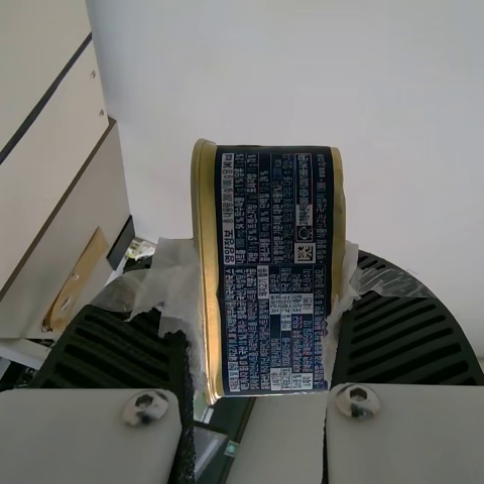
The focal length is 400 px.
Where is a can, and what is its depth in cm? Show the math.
Location: (268, 206)
Opposite edges: (268, 147), (268, 394)
Size in the image = 394 - 147 = 247 px
True size ≈ 7.5 cm
Distance = focal length * true size / size in the image = 400 * 7.5 / 247 = 12.1 cm
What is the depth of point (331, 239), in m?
0.113
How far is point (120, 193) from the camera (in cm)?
104.2
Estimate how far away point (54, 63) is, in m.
0.593
